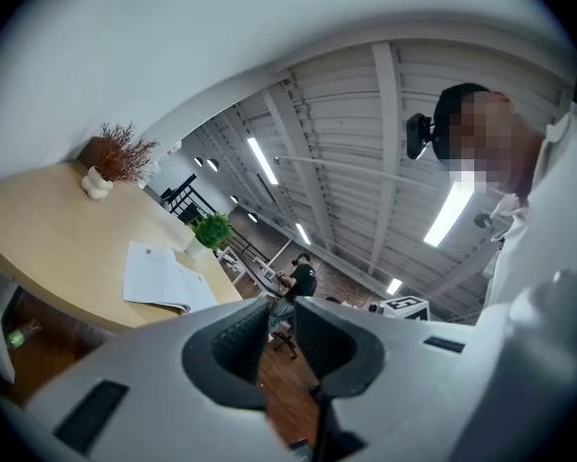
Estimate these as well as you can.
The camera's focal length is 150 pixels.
Who is nearer to the camera, point (167, 147) or the book near (163, 280)?
book near (163, 280)
Who is nearer to the camera, point (149, 248) or point (329, 99)?
point (149, 248)
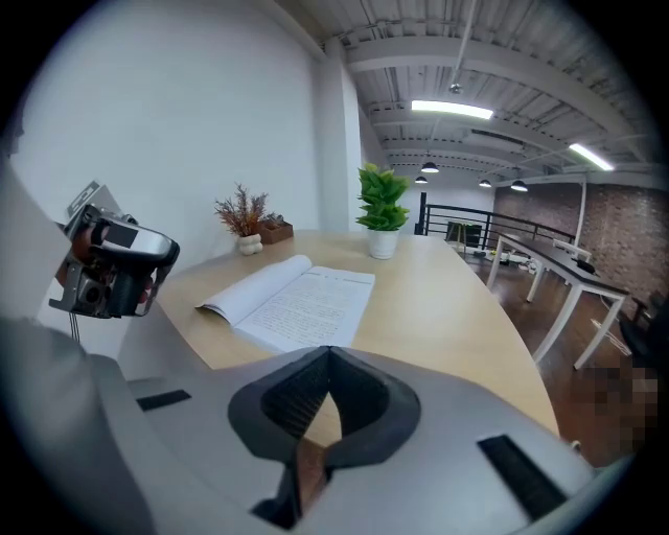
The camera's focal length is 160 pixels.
Who is nearer to the camera, point (325, 406) or the book near (293, 298)?
point (325, 406)
Who is nearer to the camera, point (414, 273) or point (321, 181)?
point (414, 273)
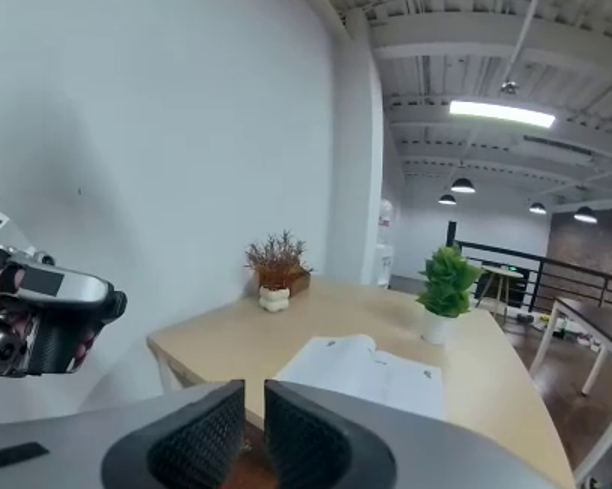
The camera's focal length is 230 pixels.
Who is nearer to the camera, point (401, 248) or the book near (362, 369)?
book near (362, 369)
Who is nearer to the camera, point (156, 179) or point (386, 101)?
point (156, 179)
